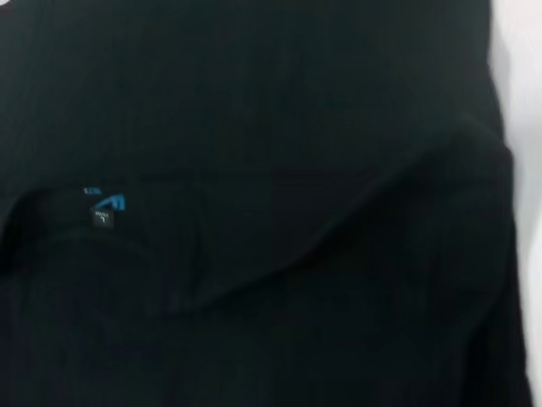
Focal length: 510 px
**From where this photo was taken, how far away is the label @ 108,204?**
Close to 36.7 cm.

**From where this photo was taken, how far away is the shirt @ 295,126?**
Close to 30.4 cm.

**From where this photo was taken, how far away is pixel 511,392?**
Close to 20.3 cm.

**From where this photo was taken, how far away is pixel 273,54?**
Close to 33.4 cm.

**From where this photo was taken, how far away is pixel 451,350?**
Close to 21.9 cm.

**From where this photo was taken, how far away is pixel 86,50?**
Close to 45.4 cm.

